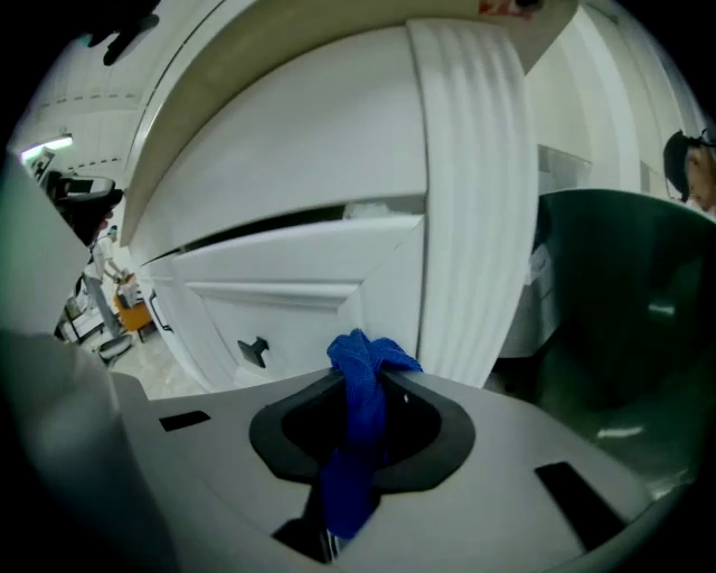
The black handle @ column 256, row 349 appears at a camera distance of 0.144 m.
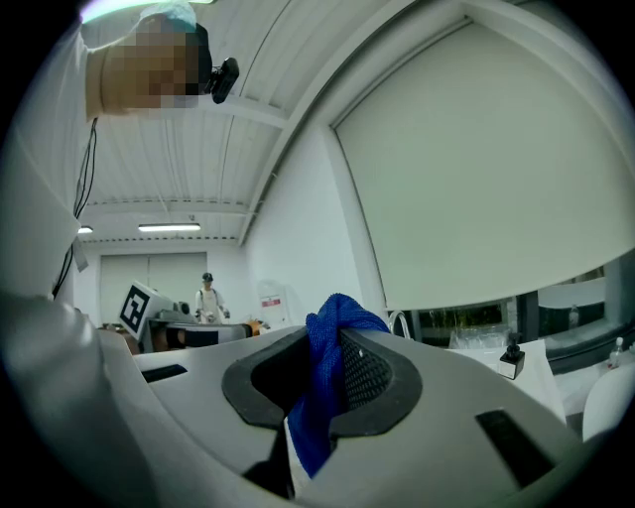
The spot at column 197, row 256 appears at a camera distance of 3.521 m.
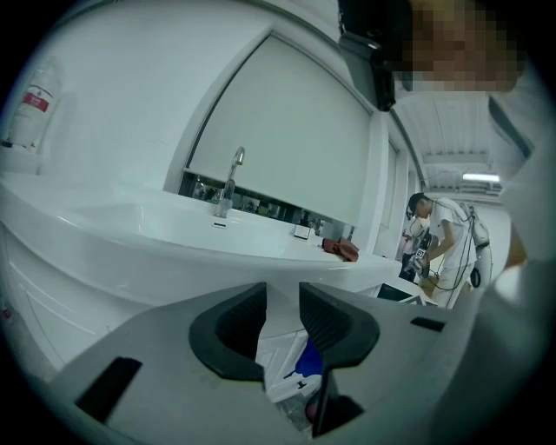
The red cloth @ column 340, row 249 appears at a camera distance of 0.378 m.
